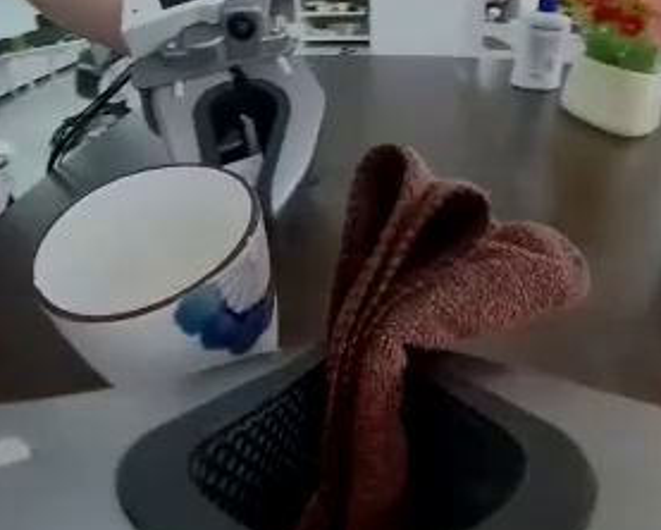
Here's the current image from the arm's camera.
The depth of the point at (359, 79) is 49.0 centimetres.
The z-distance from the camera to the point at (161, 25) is 16.7 centimetres.
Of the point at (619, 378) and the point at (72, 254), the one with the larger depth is the point at (619, 378).
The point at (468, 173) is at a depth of 29.1 centimetres.
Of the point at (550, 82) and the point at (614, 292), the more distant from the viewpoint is the point at (550, 82).
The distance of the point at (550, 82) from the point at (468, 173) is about 29.9 centimetres.
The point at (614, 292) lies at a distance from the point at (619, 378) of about 6.1 centimetres.
